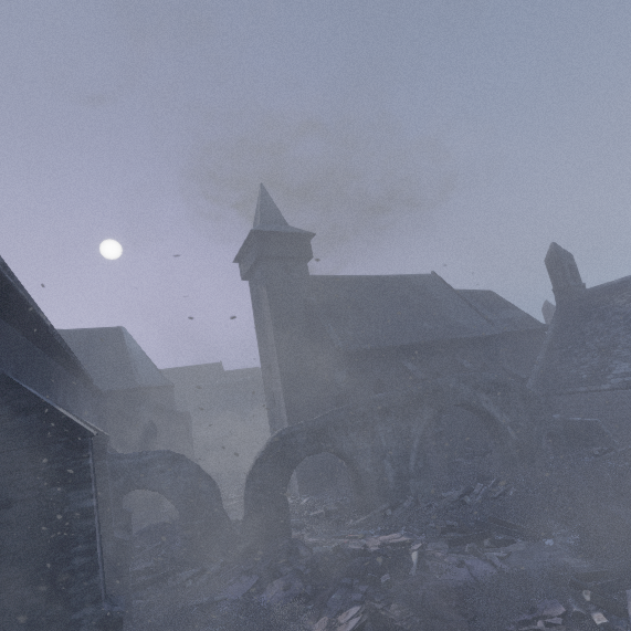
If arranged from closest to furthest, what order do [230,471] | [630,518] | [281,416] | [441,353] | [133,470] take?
[630,518] < [133,470] < [281,416] < [441,353] < [230,471]

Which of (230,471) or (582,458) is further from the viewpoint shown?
(230,471)

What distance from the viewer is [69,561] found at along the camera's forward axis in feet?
17.9

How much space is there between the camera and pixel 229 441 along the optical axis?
3666 centimetres

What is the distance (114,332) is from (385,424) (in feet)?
65.9

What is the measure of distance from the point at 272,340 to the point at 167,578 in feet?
39.8

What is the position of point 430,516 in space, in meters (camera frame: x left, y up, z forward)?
(-3.93, -6.90, 11.93)

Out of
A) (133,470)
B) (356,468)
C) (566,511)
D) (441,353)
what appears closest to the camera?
(566,511)

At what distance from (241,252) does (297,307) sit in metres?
5.78

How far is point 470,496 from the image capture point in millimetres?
13123

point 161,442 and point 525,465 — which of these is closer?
point 525,465

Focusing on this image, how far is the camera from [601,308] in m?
22.6

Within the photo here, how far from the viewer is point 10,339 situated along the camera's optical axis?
6.39m

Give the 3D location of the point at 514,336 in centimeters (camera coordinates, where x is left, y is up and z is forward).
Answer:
(-1481, -160, 2627)

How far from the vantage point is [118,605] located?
5722mm

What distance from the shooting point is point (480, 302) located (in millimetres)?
29243

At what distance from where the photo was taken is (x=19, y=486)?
5440 millimetres

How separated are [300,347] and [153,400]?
33.8ft

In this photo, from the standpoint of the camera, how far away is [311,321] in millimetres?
21640

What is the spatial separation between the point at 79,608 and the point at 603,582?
9385 millimetres

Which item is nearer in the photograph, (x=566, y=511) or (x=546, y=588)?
(x=546, y=588)

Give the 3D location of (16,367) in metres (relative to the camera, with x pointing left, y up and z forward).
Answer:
(5.55, -0.97, 6.56)

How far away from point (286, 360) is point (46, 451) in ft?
48.9
